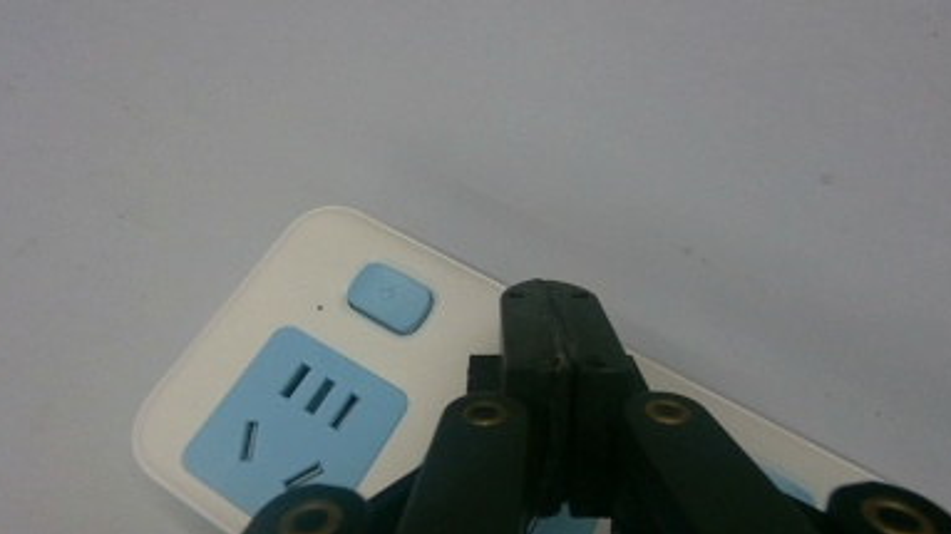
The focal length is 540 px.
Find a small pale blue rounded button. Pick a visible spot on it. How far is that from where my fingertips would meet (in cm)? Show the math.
Where the fingertips would meet: at (538, 329), depth ~ 11.2 cm
Small pale blue rounded button: at (393, 296), depth ~ 11.6 cm
Ahead = object depth - fingertip depth = 11.6 - 11.2 = 0.4 cm
Right of the fingertips ~ -3.1 cm
Down from the fingertips ~ -0.7 cm
Straight-line distance = sqrt(ahead**2 + right**2 + down**2) = sqrt(0.4**2 + (-3.1)**2 + (-0.7)**2) = 3.2 cm
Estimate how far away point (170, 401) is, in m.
0.110
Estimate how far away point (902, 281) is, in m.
0.149
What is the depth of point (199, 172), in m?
0.169
